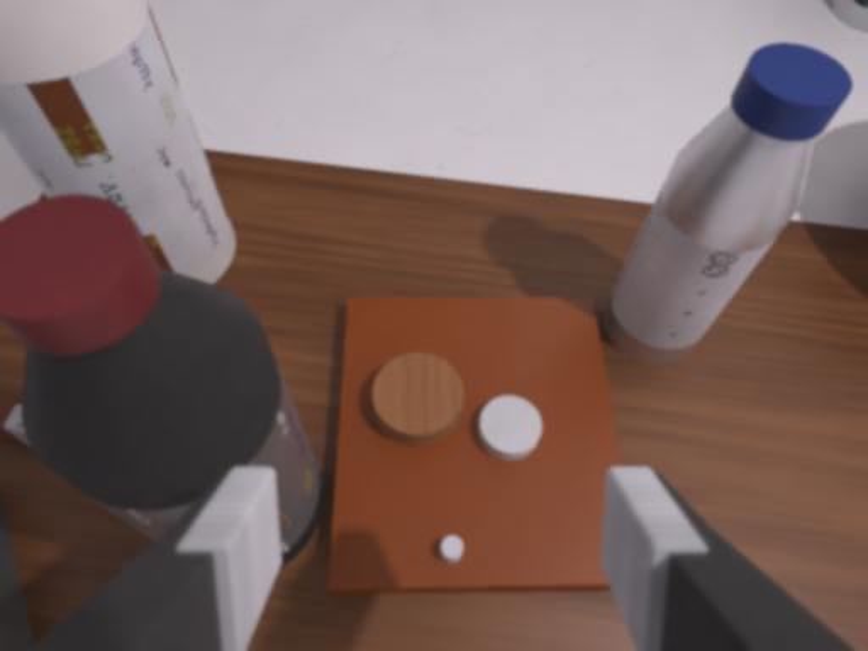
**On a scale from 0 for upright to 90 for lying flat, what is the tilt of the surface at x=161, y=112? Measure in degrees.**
Around 0 deg.

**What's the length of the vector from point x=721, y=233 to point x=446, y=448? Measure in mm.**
Around 131 mm.

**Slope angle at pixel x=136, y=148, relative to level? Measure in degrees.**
Around 90 deg.

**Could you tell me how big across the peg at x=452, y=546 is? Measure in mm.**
Around 8 mm.

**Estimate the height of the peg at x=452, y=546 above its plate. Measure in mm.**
Around 8 mm.

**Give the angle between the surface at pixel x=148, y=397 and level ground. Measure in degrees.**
Around 61 deg.

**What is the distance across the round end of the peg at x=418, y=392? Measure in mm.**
Around 37 mm.

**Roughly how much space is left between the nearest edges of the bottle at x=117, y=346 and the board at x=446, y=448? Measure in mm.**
Around 5 mm.

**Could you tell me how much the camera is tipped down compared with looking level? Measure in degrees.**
Around 58 deg.

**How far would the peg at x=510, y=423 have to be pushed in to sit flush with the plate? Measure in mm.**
Around 8 mm.

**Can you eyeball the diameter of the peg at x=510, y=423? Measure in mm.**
Around 25 mm.

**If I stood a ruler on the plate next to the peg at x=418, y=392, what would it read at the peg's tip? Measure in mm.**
Around 12 mm.

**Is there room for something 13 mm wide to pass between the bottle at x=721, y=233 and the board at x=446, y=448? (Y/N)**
N.

